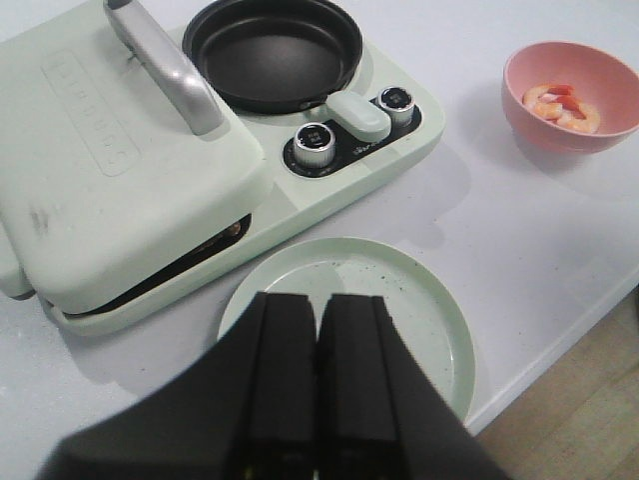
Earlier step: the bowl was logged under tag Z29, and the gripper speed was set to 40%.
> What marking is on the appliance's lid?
A rectangular outline with small lettering
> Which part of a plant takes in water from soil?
The roots
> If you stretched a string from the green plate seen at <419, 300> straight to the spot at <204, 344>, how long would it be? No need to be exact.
Best guess: 17 cm.
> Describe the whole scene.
A pale green cooking appliance with a closed lid, a round black pan and two control knobs sits on a white table. A pale green plate lies in front of it, and a pink bowl holding toy-like shrimp is off to the right. Dark gripper jaws reach in from the bottom of the view.
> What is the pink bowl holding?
Orange and white shrimp-like pieces are in the pink bowl.
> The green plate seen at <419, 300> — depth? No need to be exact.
39 cm, roughly.
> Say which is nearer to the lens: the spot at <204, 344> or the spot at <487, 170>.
The spot at <204, 344> is nearer the lens.
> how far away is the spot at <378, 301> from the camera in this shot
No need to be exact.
Somewhere near 11 cm.
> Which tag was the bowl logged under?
The bowl was logged under tag Z29.
